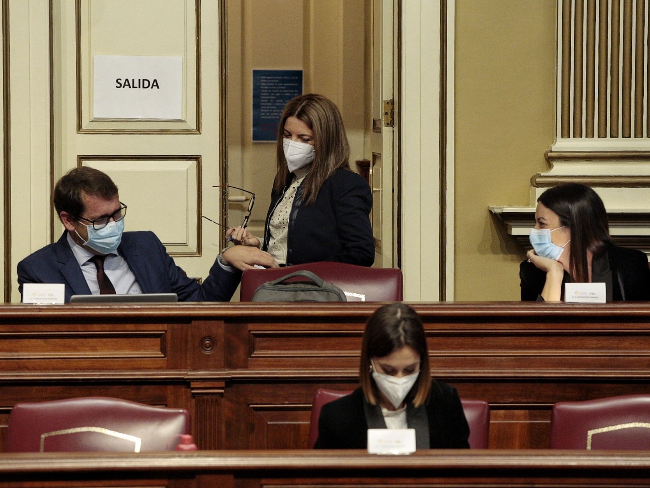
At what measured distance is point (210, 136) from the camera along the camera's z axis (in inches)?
391

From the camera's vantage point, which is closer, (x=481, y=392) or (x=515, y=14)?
(x=481, y=392)

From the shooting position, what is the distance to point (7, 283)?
944 cm

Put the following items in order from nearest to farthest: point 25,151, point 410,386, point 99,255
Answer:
point 410,386 < point 99,255 < point 25,151

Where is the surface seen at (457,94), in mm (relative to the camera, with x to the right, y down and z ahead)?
(733, -822, 9604)

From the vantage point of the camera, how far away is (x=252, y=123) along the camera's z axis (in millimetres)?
13372

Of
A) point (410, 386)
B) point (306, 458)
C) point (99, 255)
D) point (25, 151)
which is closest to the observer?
point (306, 458)

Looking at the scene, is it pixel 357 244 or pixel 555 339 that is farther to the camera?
pixel 357 244

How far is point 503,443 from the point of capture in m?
5.39

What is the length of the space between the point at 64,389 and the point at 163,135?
4.72 m

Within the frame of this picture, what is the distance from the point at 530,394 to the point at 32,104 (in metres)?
4.72

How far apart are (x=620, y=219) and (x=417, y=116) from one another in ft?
4.10

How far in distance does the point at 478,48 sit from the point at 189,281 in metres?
3.14

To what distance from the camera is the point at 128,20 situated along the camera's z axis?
32.1ft

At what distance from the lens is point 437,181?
9.63m

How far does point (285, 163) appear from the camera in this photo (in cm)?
755

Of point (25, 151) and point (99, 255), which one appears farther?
point (25, 151)

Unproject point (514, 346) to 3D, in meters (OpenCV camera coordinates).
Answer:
(0.60, 0.33, 5.50)

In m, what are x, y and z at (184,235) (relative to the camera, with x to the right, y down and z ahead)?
(-0.80, -0.05, 9.90)

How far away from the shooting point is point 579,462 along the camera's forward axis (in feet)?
10.6

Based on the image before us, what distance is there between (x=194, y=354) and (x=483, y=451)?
2.22 m

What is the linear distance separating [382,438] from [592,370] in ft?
7.38

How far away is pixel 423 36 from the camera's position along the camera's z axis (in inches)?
377
